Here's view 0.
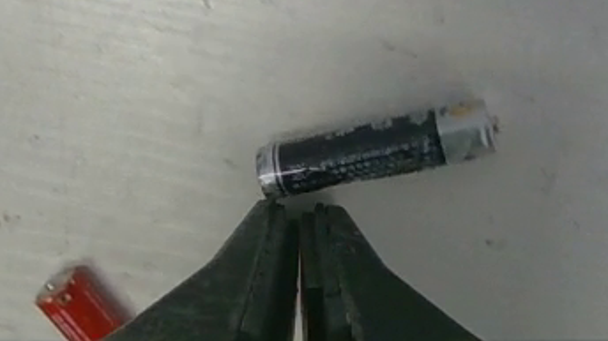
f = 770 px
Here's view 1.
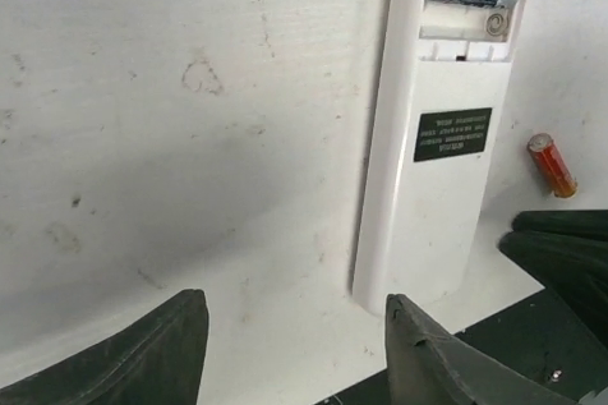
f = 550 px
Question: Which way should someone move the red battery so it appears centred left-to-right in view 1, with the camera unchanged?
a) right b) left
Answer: b

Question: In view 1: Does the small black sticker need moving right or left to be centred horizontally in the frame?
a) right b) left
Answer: b

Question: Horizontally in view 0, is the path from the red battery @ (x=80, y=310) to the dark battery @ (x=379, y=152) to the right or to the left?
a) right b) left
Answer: a

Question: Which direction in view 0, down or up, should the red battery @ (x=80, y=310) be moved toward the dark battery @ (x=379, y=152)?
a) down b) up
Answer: b

